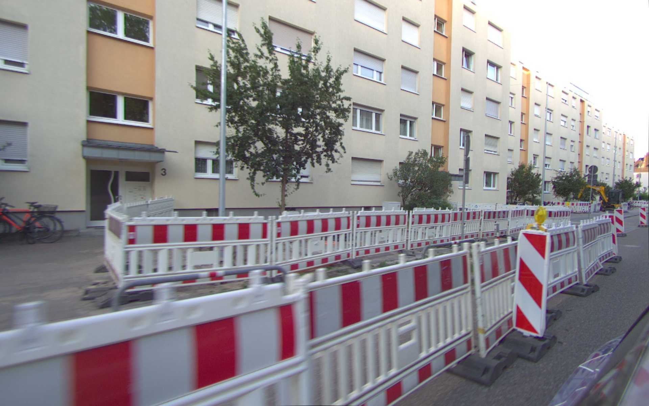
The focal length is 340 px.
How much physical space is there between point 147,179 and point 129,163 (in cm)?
84

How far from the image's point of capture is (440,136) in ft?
74.2

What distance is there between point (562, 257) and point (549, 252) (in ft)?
2.07

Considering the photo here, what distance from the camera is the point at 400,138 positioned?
1971 centimetres

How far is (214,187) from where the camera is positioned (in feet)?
43.4

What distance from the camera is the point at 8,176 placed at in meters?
9.63

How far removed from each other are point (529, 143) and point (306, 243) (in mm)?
35790

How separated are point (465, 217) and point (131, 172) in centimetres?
1164

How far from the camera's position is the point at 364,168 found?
18324mm

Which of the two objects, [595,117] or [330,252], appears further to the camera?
[595,117]

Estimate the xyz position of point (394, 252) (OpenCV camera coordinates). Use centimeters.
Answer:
(187, 129, 845)

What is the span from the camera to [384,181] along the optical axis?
62.4 ft

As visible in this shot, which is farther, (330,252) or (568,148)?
(568,148)

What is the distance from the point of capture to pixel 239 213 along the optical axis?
550 inches

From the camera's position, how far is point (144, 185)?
12.4 metres

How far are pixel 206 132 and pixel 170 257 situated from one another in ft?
21.8

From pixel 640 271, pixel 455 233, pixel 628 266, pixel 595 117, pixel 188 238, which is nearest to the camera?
pixel 188 238

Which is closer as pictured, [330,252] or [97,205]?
[330,252]

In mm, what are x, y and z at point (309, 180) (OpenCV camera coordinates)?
(-529, -849, 15874)

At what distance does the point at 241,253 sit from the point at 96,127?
6.60m

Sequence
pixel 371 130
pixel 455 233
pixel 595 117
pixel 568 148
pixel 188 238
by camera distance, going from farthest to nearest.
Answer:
1. pixel 595 117
2. pixel 568 148
3. pixel 371 130
4. pixel 455 233
5. pixel 188 238

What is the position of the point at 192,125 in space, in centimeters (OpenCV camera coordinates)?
(-480, -267, 1267)

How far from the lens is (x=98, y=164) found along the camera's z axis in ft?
37.7
